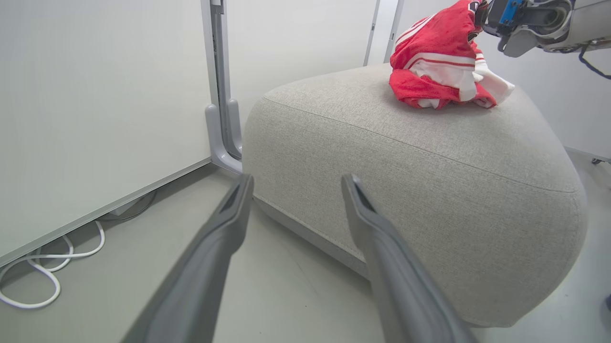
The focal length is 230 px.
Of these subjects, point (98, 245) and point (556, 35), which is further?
point (98, 245)

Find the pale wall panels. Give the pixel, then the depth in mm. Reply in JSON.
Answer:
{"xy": [96, 95], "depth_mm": 428}

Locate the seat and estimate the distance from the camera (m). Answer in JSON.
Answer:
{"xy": [429, 191], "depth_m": 0.295}

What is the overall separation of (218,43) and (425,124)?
1.838 ft

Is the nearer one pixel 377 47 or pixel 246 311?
pixel 246 311

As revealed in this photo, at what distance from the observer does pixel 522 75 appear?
110.4 centimetres

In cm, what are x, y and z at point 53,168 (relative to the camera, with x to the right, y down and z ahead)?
(-47.0, 0.8, 40.9)

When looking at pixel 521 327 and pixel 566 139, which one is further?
pixel 566 139

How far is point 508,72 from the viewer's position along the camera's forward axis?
1.12m

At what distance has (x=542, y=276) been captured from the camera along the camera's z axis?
259 mm

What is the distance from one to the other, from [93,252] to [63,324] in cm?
15.3

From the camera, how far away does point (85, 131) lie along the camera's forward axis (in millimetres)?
432

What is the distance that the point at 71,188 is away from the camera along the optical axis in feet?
1.46

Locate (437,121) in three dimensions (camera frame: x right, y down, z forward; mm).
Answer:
(190, -62, 334)

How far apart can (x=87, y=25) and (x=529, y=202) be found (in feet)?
2.31

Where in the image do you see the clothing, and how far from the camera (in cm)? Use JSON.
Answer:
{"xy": [429, 61], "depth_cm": 34.0}

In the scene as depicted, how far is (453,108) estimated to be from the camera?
368mm

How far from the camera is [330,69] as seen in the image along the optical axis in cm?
114.2

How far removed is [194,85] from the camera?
0.60m

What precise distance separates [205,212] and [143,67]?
375 millimetres
